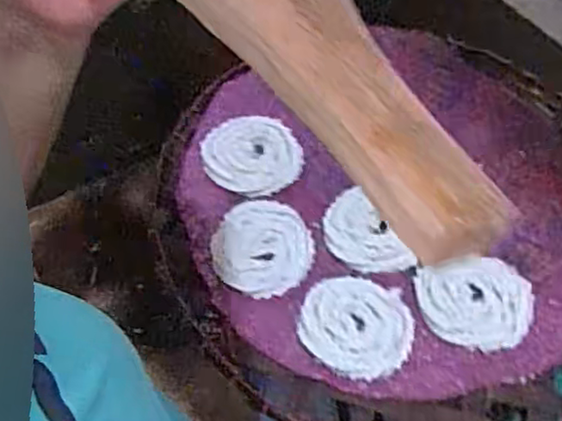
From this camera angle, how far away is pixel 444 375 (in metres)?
0.455

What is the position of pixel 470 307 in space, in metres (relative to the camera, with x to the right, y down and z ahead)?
(0.134, 0.069, 0.480)

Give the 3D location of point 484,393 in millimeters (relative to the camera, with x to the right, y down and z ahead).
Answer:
(136, 122, 451)

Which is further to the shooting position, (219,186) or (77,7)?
(219,186)

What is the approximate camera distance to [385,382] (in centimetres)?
44.7

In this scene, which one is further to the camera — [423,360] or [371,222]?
[371,222]

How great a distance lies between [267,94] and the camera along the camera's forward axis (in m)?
0.590

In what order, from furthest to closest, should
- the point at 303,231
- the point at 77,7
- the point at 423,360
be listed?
the point at 303,231 → the point at 423,360 → the point at 77,7

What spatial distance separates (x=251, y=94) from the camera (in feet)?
1.928

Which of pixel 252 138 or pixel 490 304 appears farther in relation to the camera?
pixel 252 138

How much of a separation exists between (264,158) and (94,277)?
168 mm

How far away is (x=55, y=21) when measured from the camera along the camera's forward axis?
31.7 centimetres

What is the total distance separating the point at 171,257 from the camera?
0.486 meters

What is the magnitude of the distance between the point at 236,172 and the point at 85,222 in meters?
0.125

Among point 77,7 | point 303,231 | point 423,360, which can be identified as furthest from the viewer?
point 303,231

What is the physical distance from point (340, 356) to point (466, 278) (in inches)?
4.44

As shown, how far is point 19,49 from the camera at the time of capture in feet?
1.067

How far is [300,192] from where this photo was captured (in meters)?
0.563

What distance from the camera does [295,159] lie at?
54.2 centimetres

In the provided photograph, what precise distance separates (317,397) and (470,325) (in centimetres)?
12.3

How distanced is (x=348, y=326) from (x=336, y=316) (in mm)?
10

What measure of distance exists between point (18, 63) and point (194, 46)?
0.263m

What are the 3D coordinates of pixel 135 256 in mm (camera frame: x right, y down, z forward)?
(-106, 33, 478)
